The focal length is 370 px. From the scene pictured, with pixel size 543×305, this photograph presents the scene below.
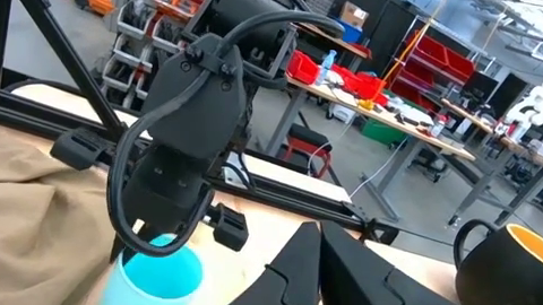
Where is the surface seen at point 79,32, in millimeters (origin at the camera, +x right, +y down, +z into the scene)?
(-1652, -1034, 3230)

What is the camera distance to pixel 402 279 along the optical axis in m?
0.066

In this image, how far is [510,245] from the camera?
1.241 feet

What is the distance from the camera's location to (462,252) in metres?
0.468

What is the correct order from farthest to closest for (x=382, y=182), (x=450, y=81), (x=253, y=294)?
(x=450, y=81), (x=382, y=182), (x=253, y=294)

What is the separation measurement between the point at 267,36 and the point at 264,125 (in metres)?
3.048

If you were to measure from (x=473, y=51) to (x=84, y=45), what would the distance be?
4709 mm

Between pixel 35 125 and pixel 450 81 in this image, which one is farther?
pixel 450 81

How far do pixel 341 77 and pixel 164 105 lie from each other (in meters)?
2.535

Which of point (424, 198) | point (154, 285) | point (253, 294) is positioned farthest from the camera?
point (424, 198)

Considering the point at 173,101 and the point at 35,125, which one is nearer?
the point at 173,101

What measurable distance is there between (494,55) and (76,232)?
18.898ft

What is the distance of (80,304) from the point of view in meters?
0.377

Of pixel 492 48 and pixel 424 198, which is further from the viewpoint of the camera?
pixel 492 48

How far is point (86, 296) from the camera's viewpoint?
15.29 inches

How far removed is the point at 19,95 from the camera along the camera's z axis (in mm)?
648

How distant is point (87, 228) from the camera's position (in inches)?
16.93

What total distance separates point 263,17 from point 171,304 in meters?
0.257

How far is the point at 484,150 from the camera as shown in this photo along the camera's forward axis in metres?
3.626

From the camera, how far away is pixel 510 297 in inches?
14.40

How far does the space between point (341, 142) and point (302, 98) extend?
1.584 meters

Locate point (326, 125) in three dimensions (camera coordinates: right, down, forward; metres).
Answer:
(0.656, -0.311, 4.372)

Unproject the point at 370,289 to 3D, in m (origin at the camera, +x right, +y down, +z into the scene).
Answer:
(0.017, 0.024, 0.063)
